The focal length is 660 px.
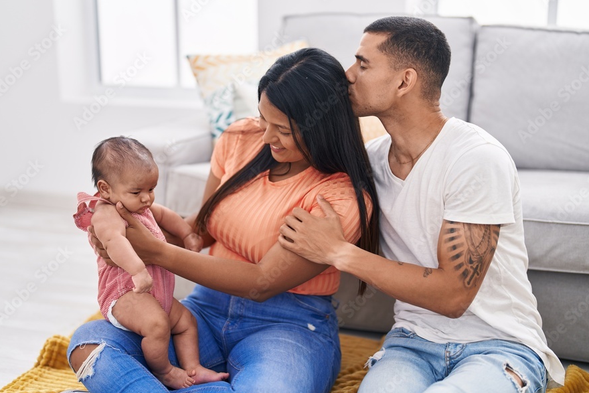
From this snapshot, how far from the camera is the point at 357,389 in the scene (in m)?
1.72

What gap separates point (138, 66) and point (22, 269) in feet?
4.59

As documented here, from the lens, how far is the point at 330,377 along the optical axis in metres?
1.55

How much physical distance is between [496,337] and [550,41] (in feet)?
4.32

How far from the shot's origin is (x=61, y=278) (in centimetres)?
258

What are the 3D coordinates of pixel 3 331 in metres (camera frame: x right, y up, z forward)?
(-0.94, -0.43, 2.13)

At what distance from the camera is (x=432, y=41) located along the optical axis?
4.67ft

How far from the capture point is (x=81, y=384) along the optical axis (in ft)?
5.88

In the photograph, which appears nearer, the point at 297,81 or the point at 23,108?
the point at 297,81

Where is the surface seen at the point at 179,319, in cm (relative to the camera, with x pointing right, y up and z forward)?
(-26, -28, 152)

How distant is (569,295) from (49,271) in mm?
1916

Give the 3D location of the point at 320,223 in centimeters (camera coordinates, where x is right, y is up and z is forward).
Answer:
(6, -6, 143)

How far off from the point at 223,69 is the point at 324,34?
1.38 feet

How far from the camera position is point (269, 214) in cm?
154

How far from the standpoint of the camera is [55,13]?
3.33m

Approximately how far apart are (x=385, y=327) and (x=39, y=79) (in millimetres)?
2327

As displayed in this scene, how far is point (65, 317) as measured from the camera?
223 cm

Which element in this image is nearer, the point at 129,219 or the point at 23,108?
the point at 129,219

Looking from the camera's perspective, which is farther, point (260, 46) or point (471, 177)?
point (260, 46)

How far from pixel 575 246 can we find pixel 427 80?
2.28 ft

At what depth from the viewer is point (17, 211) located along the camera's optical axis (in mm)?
3426
